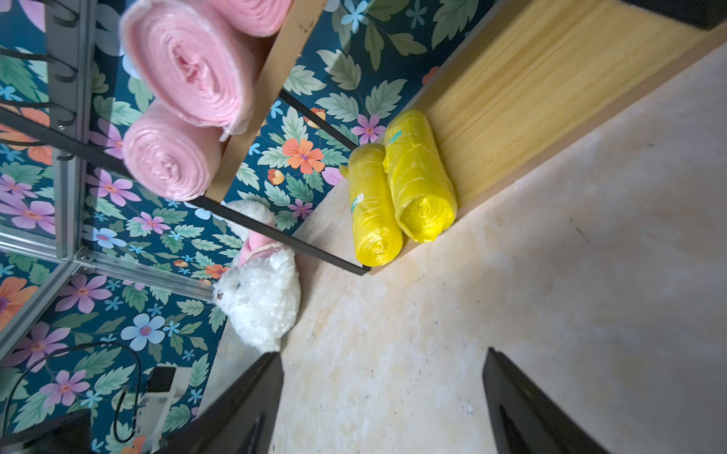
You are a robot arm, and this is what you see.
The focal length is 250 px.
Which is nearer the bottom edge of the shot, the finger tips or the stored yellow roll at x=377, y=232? the finger tips
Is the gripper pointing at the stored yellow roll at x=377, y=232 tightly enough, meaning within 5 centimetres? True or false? true
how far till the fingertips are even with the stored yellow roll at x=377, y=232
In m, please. 0.135
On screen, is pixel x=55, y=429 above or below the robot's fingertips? below
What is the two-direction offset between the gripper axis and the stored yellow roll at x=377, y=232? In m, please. 0.004 left, then 0.021 down
